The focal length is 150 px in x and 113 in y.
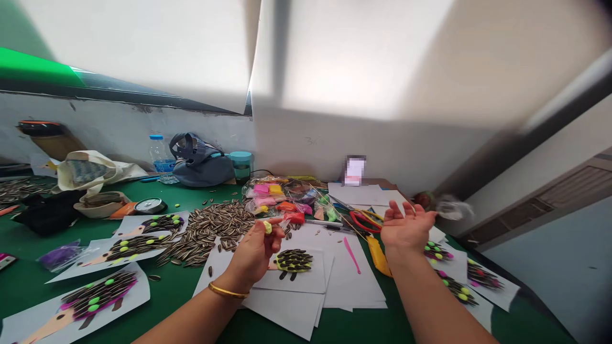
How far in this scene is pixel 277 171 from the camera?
68.8 centimetres

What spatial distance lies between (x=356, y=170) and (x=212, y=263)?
60.2 centimetres

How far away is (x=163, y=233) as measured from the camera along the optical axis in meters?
0.380

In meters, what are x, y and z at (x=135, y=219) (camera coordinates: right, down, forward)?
(-0.427, 0.155, 0.395)

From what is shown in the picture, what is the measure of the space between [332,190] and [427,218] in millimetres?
341

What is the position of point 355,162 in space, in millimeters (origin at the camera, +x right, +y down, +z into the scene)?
(232, -65, 636)

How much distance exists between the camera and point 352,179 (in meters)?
0.632

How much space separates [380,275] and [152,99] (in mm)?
883

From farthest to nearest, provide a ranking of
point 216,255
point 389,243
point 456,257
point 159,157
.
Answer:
point 159,157, point 456,257, point 216,255, point 389,243

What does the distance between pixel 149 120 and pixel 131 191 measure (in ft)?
1.077

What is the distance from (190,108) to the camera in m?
0.486

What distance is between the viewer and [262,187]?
53.3 cm

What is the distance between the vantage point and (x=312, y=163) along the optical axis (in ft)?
2.201

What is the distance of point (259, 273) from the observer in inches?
10.35

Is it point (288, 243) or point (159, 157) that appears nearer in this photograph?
point (288, 243)

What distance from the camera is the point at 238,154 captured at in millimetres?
539

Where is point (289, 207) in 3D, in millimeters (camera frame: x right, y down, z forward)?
(-34, 141, 489)

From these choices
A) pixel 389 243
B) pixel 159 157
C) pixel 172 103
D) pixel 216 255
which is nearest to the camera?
pixel 389 243

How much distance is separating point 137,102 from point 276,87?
43.3cm

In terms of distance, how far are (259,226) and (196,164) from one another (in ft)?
1.295

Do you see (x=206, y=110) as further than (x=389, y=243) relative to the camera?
Yes

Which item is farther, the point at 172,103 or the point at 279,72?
the point at 172,103

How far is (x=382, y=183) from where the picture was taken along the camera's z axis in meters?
0.703
